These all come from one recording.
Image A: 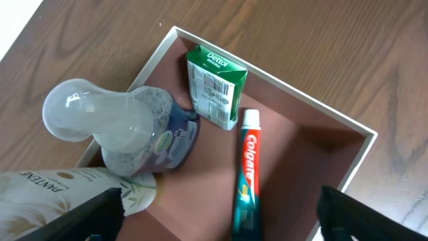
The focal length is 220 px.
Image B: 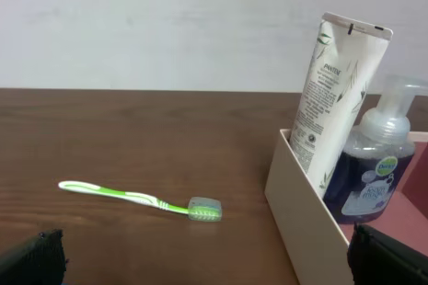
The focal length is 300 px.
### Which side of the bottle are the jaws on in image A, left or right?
Right.

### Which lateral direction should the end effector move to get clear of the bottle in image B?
Left.

